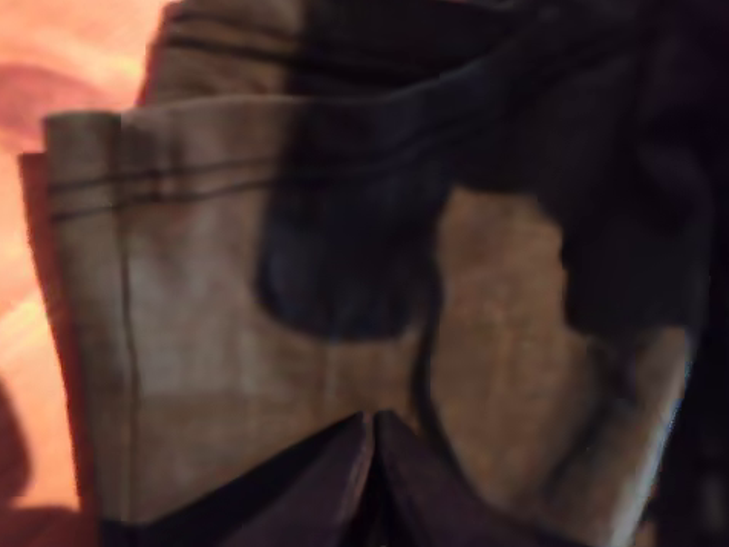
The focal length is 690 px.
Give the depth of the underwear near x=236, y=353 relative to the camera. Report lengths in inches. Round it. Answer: 5 in
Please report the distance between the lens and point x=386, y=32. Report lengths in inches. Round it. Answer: 6 in
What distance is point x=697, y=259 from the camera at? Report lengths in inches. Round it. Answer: 7 in
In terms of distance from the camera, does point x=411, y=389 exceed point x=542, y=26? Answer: no
